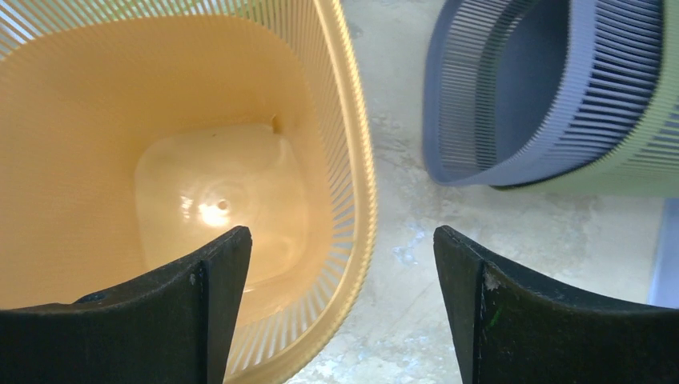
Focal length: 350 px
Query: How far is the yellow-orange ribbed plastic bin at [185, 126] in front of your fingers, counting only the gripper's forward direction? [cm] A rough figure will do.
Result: Around 25cm forward.
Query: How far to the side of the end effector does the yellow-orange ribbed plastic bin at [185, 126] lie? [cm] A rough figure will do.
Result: For the yellow-orange ribbed plastic bin at [185, 126]: 19cm to the left.
